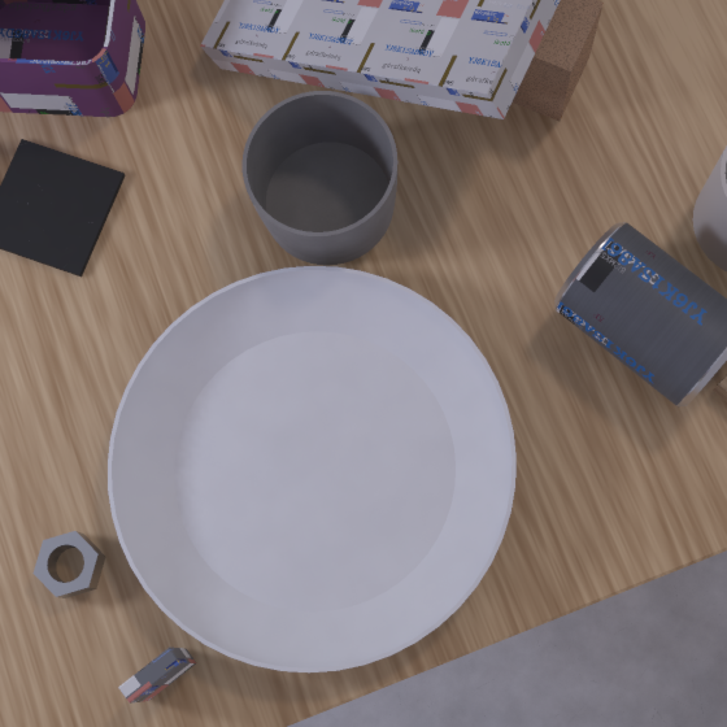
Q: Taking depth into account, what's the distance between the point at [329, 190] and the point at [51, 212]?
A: 20.0 centimetres.
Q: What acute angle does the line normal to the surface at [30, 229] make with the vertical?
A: 0 deg.
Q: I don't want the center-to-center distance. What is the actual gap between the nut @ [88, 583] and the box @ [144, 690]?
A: 6.9 centimetres.
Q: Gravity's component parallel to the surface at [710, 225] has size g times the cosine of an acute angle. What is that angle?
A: 0 deg.
